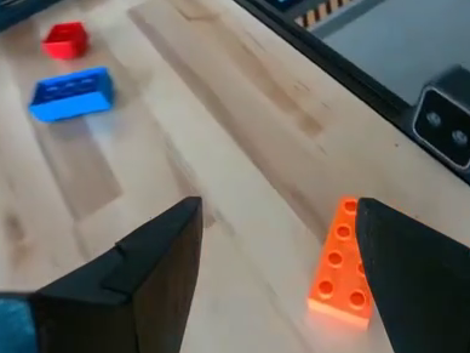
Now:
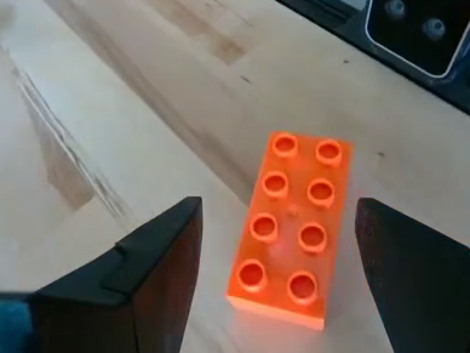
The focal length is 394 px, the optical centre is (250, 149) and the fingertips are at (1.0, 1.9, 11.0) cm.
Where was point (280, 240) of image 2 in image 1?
[345, 269]
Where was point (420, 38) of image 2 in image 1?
[451, 141]
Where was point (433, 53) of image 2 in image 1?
[458, 152]
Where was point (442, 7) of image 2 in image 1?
[465, 125]
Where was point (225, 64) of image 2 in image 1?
[308, 137]
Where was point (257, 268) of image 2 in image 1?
[329, 284]
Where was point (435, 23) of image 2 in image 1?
[460, 134]
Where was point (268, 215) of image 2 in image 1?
[338, 251]
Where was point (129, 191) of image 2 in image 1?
[237, 221]
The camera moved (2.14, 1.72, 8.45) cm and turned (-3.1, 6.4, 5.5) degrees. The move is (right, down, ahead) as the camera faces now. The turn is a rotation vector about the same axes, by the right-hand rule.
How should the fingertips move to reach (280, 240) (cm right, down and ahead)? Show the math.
Same point in image 1: (345, 269)
Lens distortion: small
With the camera's turn undone = (345, 269) rotated by (3.1, -6.4, -5.5) degrees = (308, 237)
Parallax in x = 308 - 280 = 28 px
Pixels from centre = 308 - 250 = 58 px
Depth = (focal length * move right - pixels from centre * move ahead) / parallax = (394 * 2.14 - 58 * 8.45) / 28 = (843.16 - 490.1) / 28 = 353.06 / 28 = 12.6 cm
Right of the camera = (x - centre x) * depth / focal length = (280 - 250) * 12.6 / 394 = 1.0 cm
Down from the camera = (y - centre y) * depth / focal length = (240 - 149) * 12.6 / 394 = 2.9 cm
Offset = (right, down, depth) - fingertips = (1.0, 2.9, 12.6) - (1.0, 1.9, 11.0) = (0.0, 1.0, 1.6) cm
Between the fingers? maybe
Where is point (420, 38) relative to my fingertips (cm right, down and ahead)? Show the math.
Same point in image 1: (451, 141)
Lens distortion: small
With the camera's turn undone = (451, 141) rotated by (3.1, -6.4, -5.5) degrees = (396, 104)
Parallax in y = 104 - 38 = 66 px
Pixels from centre = 104 - 149 = -45 px
Depth = (focal length * move down - pixels from centre * move ahead) / parallax = (394 * 1.72 - (-45) * 8.45) / 66 = (677.68 - (-380.25)) / 66 = 1057.93 / 66 = 16.0 cm
Right of the camera = (x - centre x) * depth / focal length = (420 - 250) * 16.0 / 394 = 6.9 cm
Down from the camera = (y - centre y) * depth / focal length = (38 - 149) * 16.0 / 394 = -4.5 cm
Offset = (right, down, depth) - fingertips = (6.9, -4.5, 16.0) - (1.0, 1.9, 11.0) = (5.9, -6.4, 5.0) cm
Between the fingers? no
